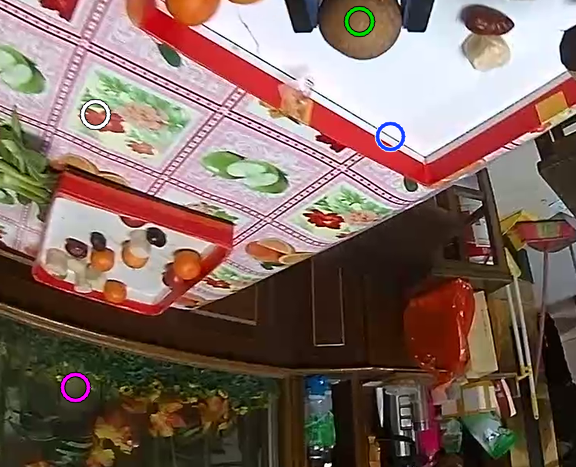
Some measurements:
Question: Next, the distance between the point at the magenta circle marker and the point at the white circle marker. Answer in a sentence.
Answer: I get 105 centimeters.

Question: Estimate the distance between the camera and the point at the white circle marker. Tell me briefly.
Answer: Roughly 35 centimeters from the viewpoint.

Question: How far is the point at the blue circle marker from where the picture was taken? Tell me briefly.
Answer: Depth: 34 centimeters.

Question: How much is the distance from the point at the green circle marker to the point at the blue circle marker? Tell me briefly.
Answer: About 25 centimeters.

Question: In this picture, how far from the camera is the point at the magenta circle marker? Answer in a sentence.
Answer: It's about 115 centimeters away.

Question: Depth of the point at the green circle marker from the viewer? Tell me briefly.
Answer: 10 centimeters from the camera.

